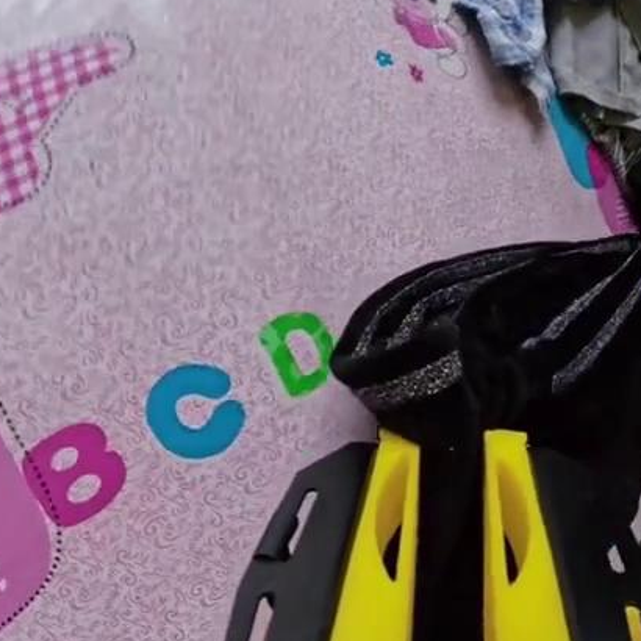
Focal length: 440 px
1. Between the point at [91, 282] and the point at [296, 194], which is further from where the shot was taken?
point at [296, 194]
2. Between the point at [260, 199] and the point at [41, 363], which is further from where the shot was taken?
point at [260, 199]
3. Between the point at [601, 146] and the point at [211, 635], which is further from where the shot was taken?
point at [601, 146]
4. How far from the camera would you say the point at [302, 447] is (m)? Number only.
0.197
